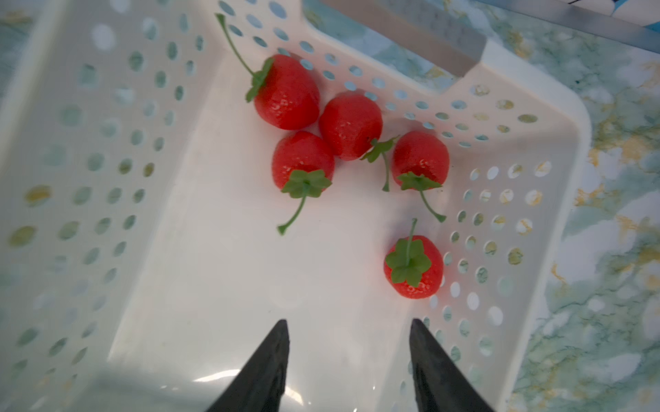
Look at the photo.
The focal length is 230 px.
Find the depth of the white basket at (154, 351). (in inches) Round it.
6in.
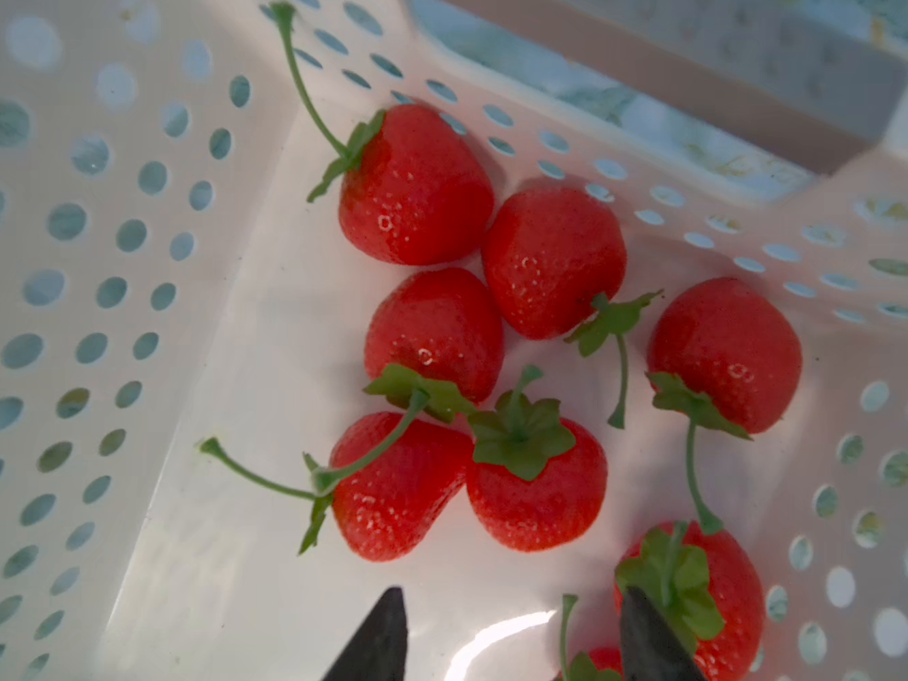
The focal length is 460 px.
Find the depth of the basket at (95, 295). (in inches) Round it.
4in.
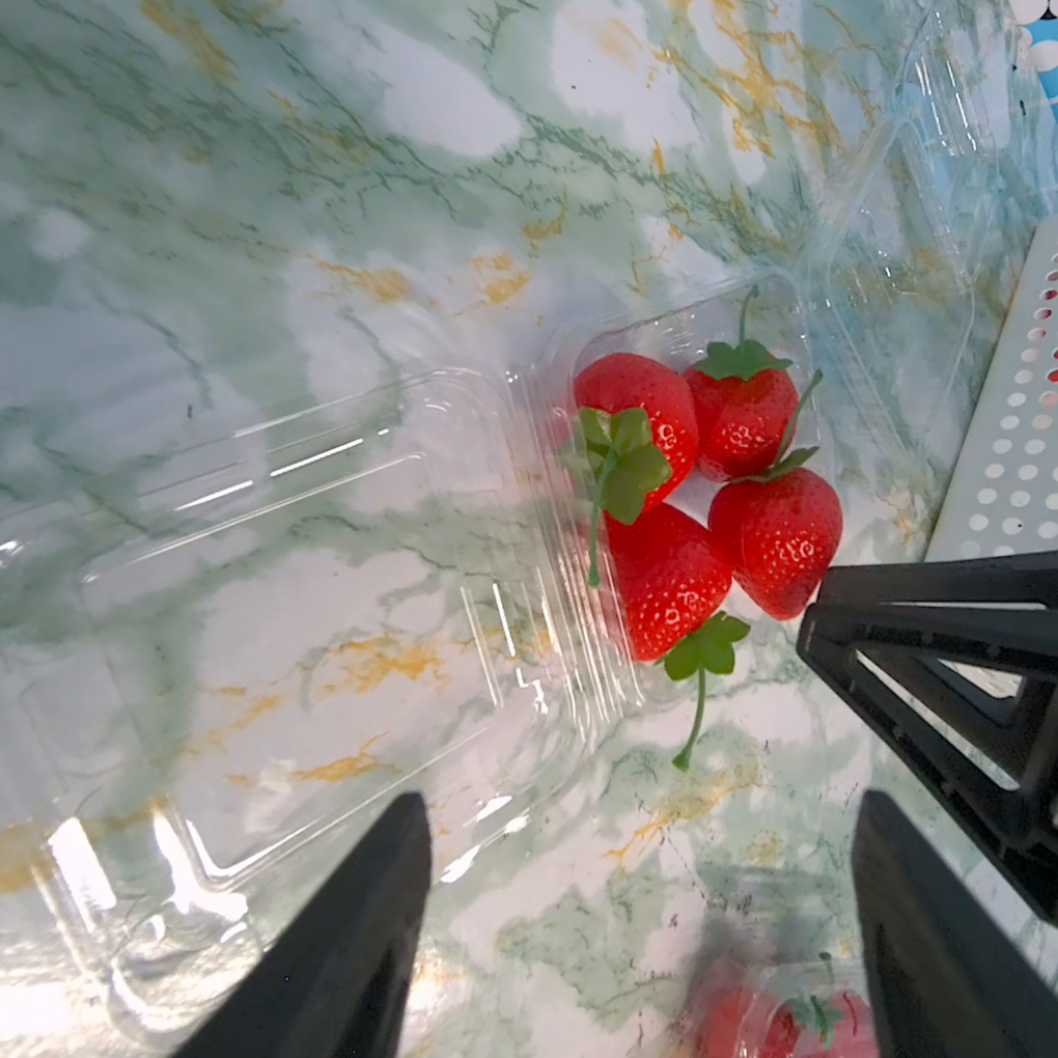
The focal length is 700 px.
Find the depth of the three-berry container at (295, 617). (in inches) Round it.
6in.
